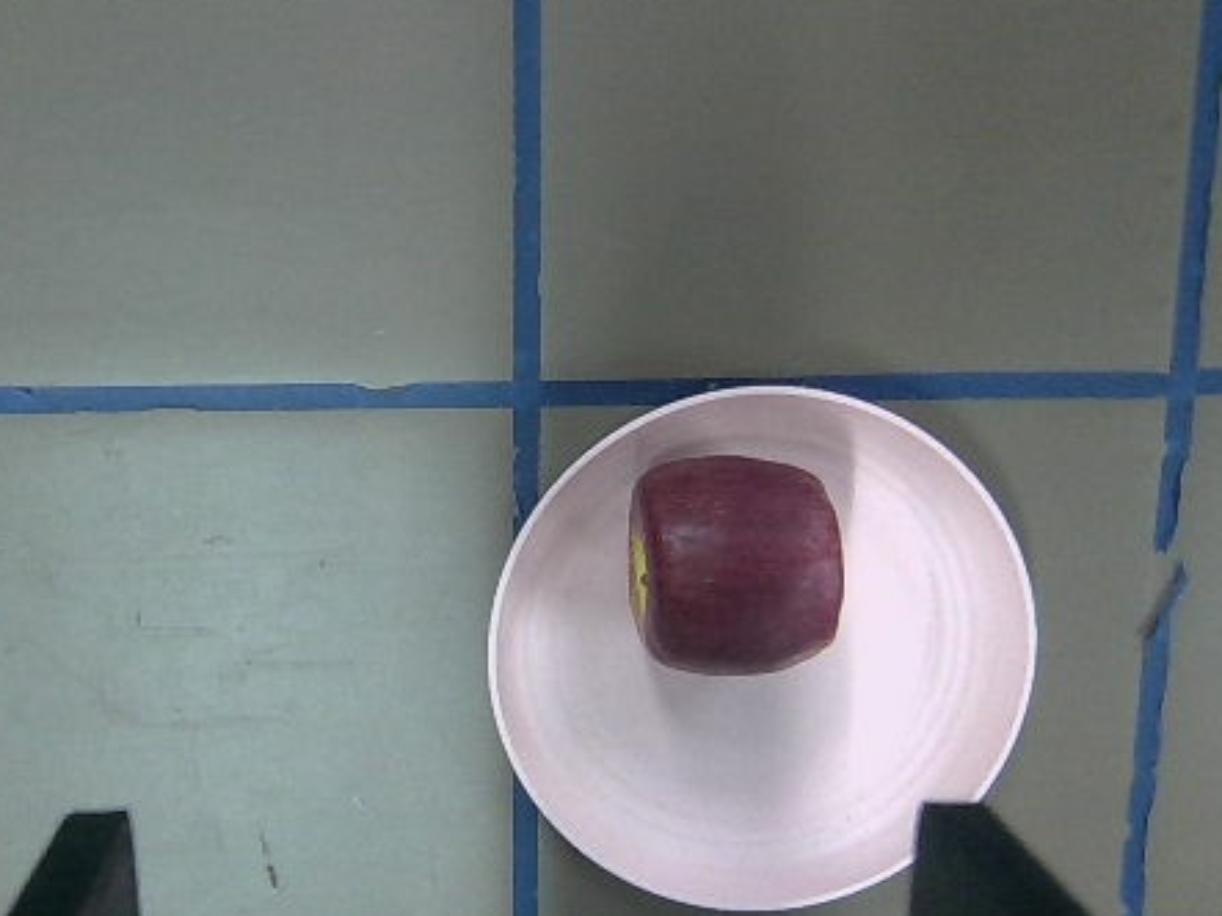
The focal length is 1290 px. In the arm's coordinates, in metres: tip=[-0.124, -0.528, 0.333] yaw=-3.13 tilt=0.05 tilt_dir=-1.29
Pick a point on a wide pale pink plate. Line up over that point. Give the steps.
Wide pale pink plate: at (765, 793)
Spot straight below the gripper: (491, 491)
Error right in the image ~ 0.106 m
Error up in the image ~ -0.120 m
Image right, in the arm's axes = (cos(yaw), sin(yaw)) = (cos(-3.13), sin(-3.13)) = (-1.000, -0.012)
Image up, in the arm's axes = (-sin(yaw), cos(yaw)) = (0.012, -1.000)
Move = error right * image right + error up * image up = 0.106 * (-1.000, -0.012) + (-0.120) * (0.012, -1.000) = (-0.107, 0.119) m
Target = tip + move = (-0.124, -0.528) + (-0.107, 0.119) = (-0.231, -0.409) m
Distance to move = sqrt((-0.107)**2 + 0.119**2) = 0.160 m
Already lined up (within 0.02 m)? 0.160 >= 0.02, so no
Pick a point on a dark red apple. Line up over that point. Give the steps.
Dark red apple: at (740, 580)
Spot straight below the gripper: (491, 491)
Error right in the image ~ 0.079 m
Error up in the image ~ -0.019 m
Image right, in the arm's axes = (cos(yaw), sin(yaw)) = (cos(-3.13), sin(-3.13)) = (-1.000, -0.012)
Image up, in the arm's axes = (-sin(yaw), cos(yaw)) = (0.012, -1.000)
Move = error right * image right + error up * image up = 0.079 * (-1.000, -0.012) + (-0.019) * (0.012, -1.000) = (-0.079, 0.018) m
Target = tip + move = (-0.124, -0.528) + (-0.079, 0.018) = (-0.203, -0.510) m
Distance to move = sqrt((-0.079)**2 + 0.018**2) = 0.081 m
Already lined up (within 0.02 m)? 0.081 >= 0.02, so no
